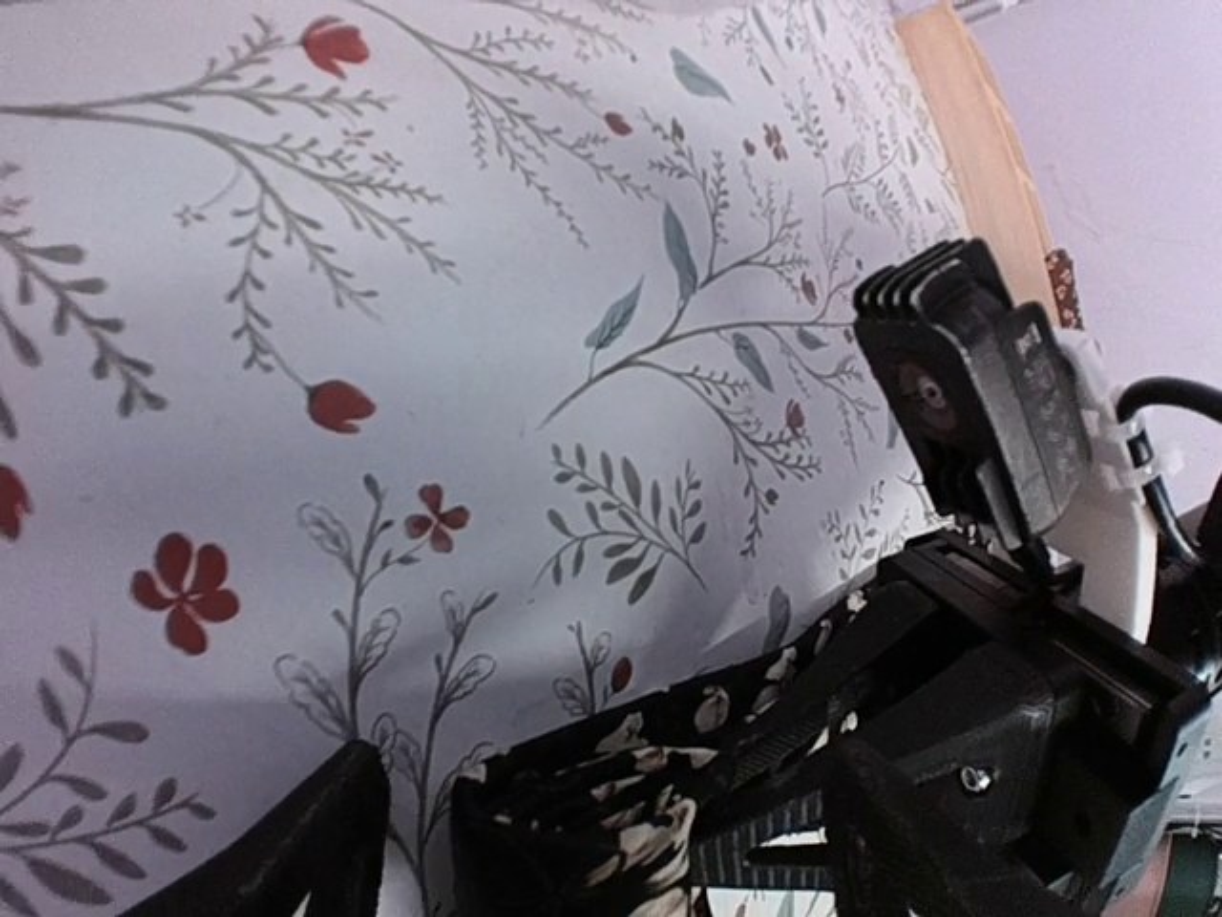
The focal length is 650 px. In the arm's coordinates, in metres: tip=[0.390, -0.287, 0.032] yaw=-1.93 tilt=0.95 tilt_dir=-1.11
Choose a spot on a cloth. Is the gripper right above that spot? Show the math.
Cloth: pixel (443, 419)
Where the gripper would land: (510, 747)
Gap right in the picture ≈ -0.014 m
Gap up in the picture ≈ 0.061 m
Picture right, in the arm's axes = (cos(yaw), sin(yaw)) = (cos(-1.93), sin(-1.93)) = (-0.352, -0.936)
Picture up, in the arm's axes = (-sin(yaw), cos(yaw)) = (0.936, -0.352)
Move = gap right × picture right + gap up × picture up = -0.014 × (-0.352, -0.936) + 0.061 × (0.936, -0.352) = (0.062, -0.008) m
Goal = tip + move = (0.390, -0.287) + (0.062, -0.008) = (0.452, -0.295) m
Distance to move = √(0.062² + (-0.008)²) = 0.063 m
Lined up (within 0.02 m)? 0.063 ≥ 0.02, so no
